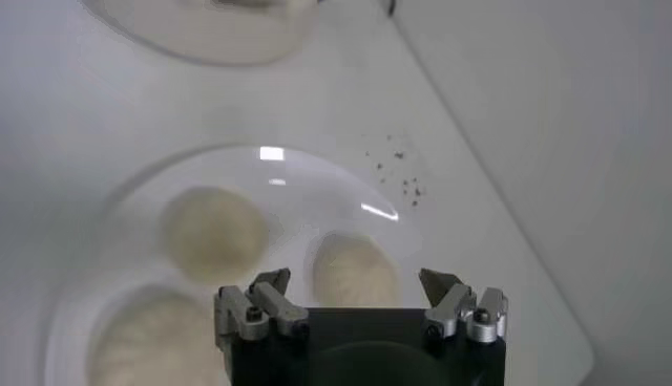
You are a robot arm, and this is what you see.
closer one (the spot at pixel 440,156, the spot at pixel 28,45) - The spot at pixel 28,45.
range to the spot at pixel 536,86 - 45.0 centimetres.
the spot at pixel 328,121 depth estimate - 44.1 centimetres.
the spot at pixel 117,333 range from camera - 23.9 centimetres.
the spot at pixel 516,309 distance from lens - 42.7 centimetres.
